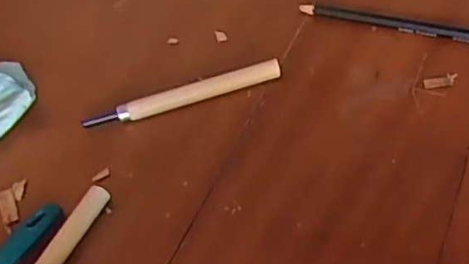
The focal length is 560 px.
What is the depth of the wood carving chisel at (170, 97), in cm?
36.6
